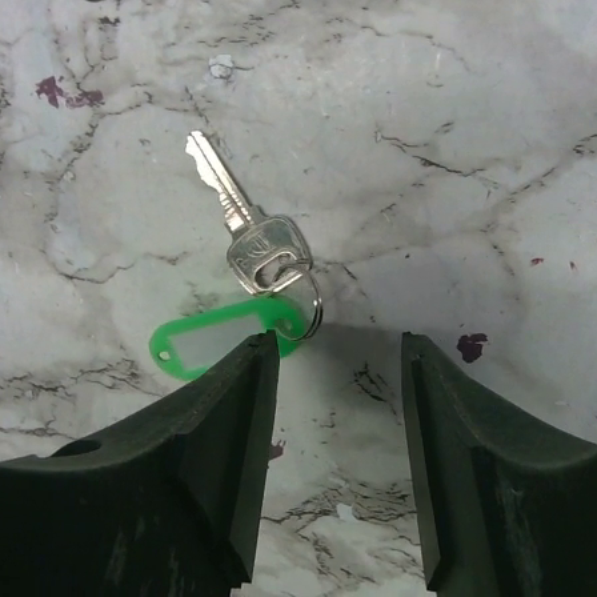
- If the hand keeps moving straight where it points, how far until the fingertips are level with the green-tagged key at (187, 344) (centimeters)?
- 1.6 cm or so.
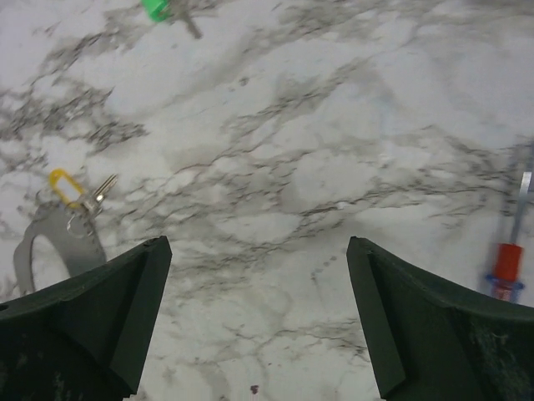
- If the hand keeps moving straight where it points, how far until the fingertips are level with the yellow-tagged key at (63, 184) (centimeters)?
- 14.9 cm or so.
